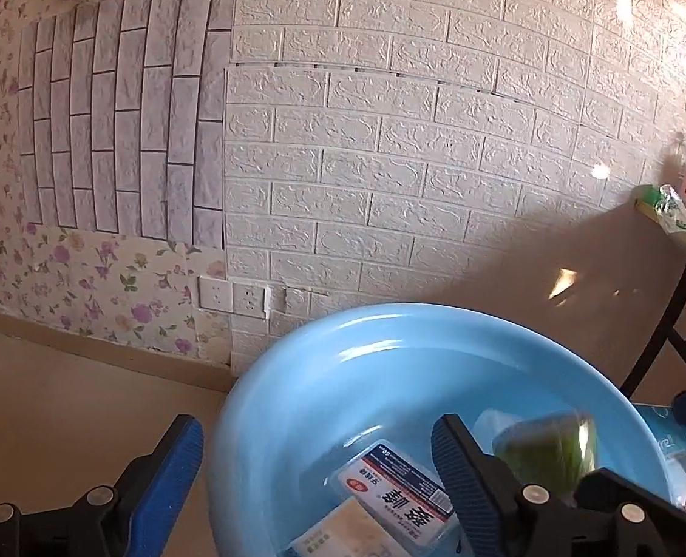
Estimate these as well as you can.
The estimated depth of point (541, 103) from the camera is 23 inches.
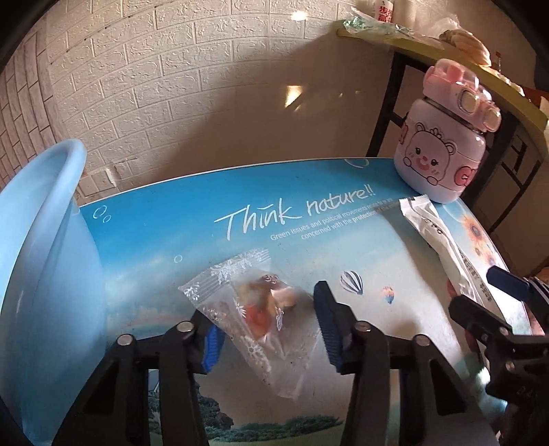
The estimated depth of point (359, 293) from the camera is 5 inches.
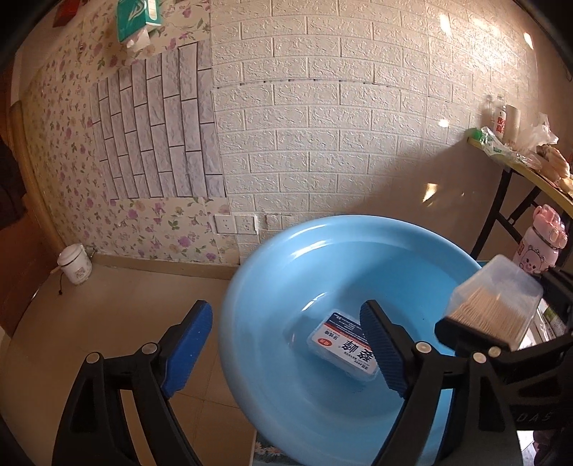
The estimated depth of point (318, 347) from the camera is 8 inches.
